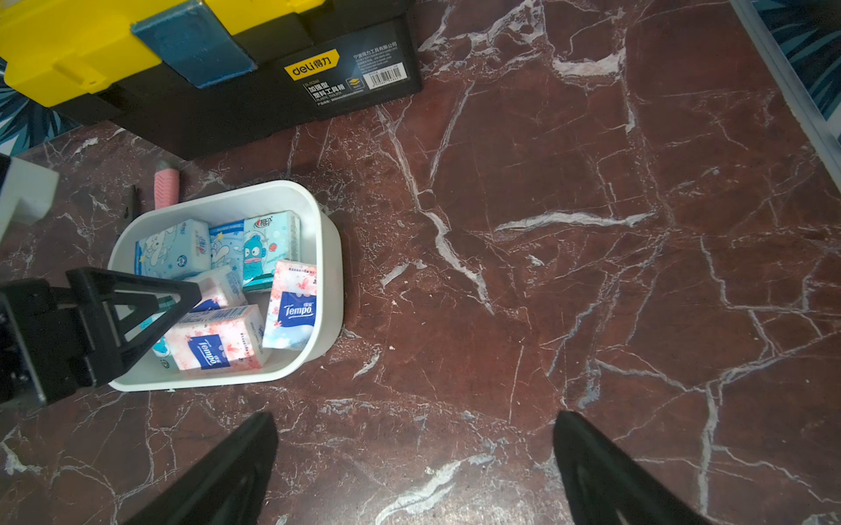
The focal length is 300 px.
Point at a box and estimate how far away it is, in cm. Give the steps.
Pixel: (173, 254)
Edge pixels: (135, 252), (208, 247)
Size in pixels = sqrt((208 - 135)**2 + (252 - 247)**2) = 73 px
True size ~ 7.7 cm
Depth = focal length * true size / size in pixels = 300 * 7.7 / 73 = 31.6 cm
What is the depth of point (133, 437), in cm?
33.2
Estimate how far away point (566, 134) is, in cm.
28.5
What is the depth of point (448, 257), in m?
0.289
